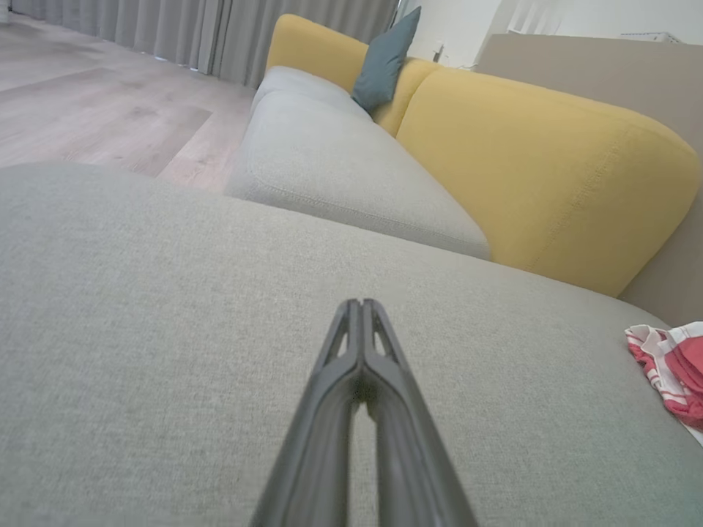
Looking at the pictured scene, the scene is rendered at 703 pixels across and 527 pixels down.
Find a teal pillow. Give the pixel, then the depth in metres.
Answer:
(381, 61), 1.814 metres

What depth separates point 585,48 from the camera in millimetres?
1131

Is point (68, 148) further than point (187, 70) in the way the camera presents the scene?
No

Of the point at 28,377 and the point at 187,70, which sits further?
the point at 187,70

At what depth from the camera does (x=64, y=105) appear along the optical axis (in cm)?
151.2

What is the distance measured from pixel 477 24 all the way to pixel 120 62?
7.816 ft

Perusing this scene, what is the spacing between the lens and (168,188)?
1.383 feet

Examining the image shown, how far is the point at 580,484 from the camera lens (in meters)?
0.24

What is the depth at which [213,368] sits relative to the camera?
0.22 meters

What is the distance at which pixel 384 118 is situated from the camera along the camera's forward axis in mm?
1820

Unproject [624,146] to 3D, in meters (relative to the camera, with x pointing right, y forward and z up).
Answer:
(0.501, 0.642, 0.216)

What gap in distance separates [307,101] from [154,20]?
2.72 metres

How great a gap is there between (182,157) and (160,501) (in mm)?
1535

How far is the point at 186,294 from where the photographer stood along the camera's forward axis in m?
0.26

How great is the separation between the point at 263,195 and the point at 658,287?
0.87 metres

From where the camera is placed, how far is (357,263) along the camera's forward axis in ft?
1.27

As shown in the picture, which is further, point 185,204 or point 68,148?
point 68,148

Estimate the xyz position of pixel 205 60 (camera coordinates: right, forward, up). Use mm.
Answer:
(-1291, 3217, 1799)
